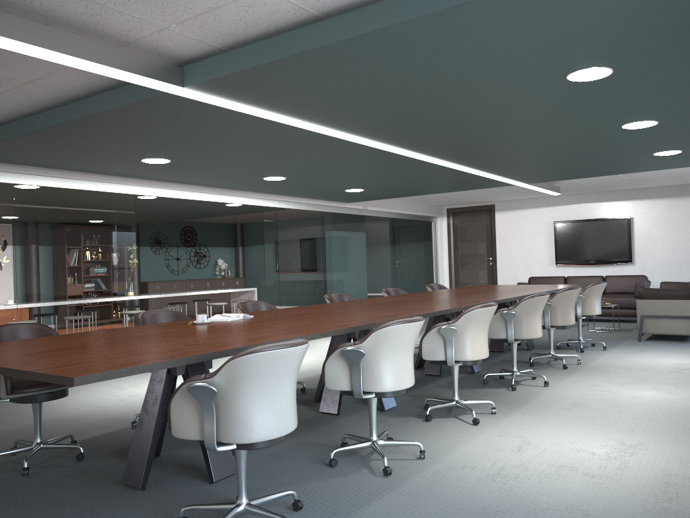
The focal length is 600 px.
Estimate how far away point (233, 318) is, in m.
3.99
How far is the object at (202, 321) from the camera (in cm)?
373.6
